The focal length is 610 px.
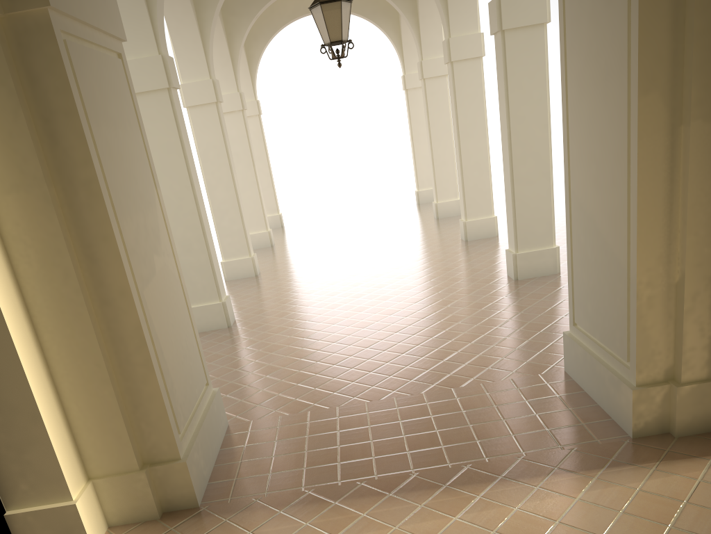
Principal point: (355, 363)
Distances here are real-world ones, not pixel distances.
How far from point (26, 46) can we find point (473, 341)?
5325mm

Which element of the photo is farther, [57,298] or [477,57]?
[477,57]

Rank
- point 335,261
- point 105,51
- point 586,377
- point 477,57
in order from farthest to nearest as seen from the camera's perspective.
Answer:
point 335,261
point 477,57
point 586,377
point 105,51

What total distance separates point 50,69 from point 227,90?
12.9 metres

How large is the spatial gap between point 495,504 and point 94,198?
3463mm

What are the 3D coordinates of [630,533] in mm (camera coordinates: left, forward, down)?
(-1720, 3809, 1060)

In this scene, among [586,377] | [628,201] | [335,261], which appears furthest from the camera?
[335,261]

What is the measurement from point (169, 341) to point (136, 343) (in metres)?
0.53

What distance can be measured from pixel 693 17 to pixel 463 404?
3.45 metres

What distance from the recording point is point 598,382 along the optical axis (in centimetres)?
536

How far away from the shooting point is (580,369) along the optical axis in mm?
5743

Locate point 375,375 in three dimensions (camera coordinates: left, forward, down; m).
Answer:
(-0.22, 6.90, 0.13)

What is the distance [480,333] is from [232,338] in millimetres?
3761

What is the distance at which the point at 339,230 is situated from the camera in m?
17.8

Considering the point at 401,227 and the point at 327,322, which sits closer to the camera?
the point at 327,322

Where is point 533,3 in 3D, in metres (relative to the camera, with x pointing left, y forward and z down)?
(-2.44, 8.34, -4.93)

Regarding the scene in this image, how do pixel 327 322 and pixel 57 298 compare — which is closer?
pixel 57 298

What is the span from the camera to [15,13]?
3.69 meters

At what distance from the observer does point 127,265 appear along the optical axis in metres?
4.31

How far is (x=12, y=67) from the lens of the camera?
3.75 metres

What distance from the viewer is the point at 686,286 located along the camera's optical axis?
4350mm

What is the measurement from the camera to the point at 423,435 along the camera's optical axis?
5.41 m

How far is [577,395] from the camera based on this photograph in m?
5.67
